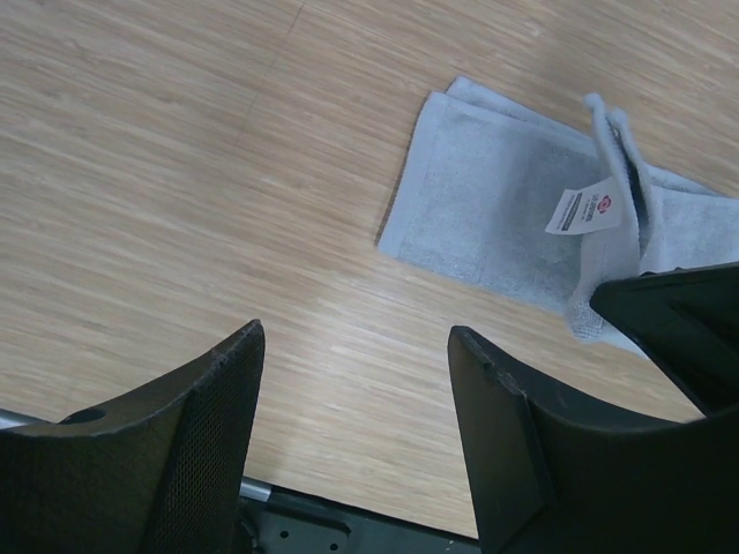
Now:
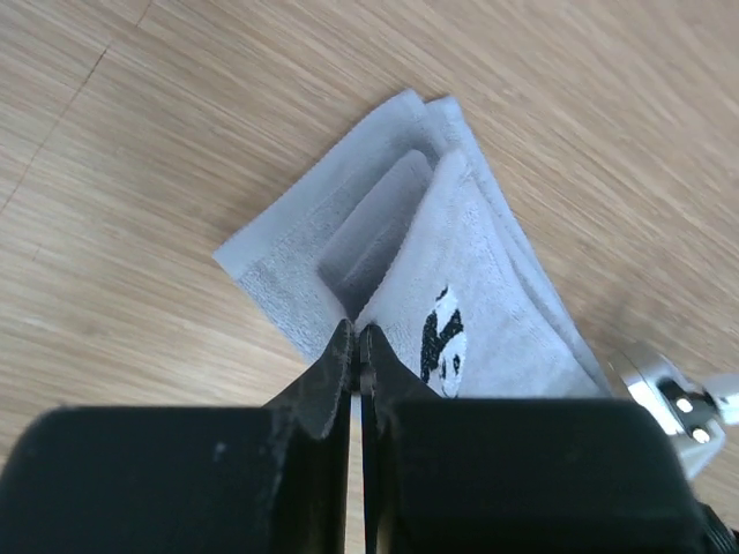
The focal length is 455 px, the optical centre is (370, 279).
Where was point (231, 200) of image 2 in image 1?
[379, 89]
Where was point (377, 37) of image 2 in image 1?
out of view
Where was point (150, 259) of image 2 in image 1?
[332, 133]
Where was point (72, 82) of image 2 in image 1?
[286, 27]
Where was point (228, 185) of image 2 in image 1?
[376, 79]
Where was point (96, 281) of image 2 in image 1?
[301, 150]
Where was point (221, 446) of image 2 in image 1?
on the gripper
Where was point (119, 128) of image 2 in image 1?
[311, 51]
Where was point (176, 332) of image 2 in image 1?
[350, 185]
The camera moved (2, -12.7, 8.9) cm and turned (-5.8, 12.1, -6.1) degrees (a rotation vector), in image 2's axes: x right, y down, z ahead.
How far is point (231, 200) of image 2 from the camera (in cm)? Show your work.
Match in image 1: (379, 89)
Lens distortion: small
Without the rotation = (379, 89) rotated by (5.8, -12.1, 6.1) degrees = (304, 26)
Shift in y = 26 - 200 = -174 px
Pixels from centre = 26 - 279 = -253 px
Depth = (focal length · move down - pixels from centre · move ahead) / shift = (455 · (-12.7) - (-253) · 8.9) / (-174) = (-5778.5 - (-2251.7)) / (-174) = -3526.8 / (-174) = 20.3 cm
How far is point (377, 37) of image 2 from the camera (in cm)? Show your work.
Match in image 1: out of view, so can't triangulate
Estimated depth ≈ 20.0 cm
